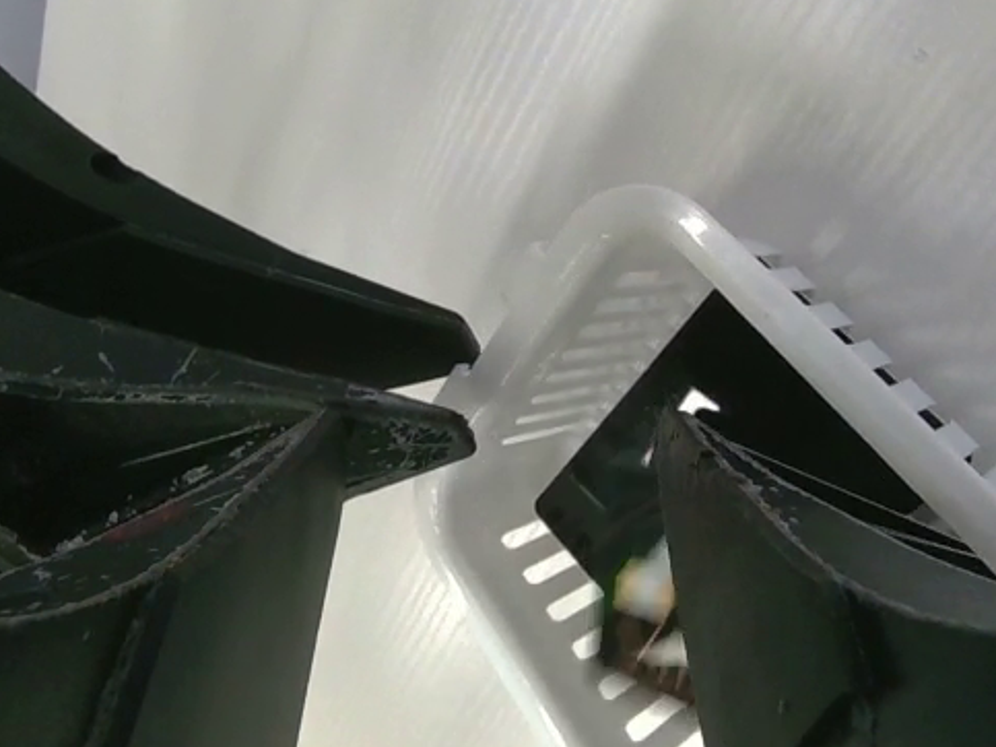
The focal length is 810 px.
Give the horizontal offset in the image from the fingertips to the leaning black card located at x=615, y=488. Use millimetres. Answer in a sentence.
The TCP must translate sideways to align with the leaning black card located at x=615, y=488, by 24 mm to the right.
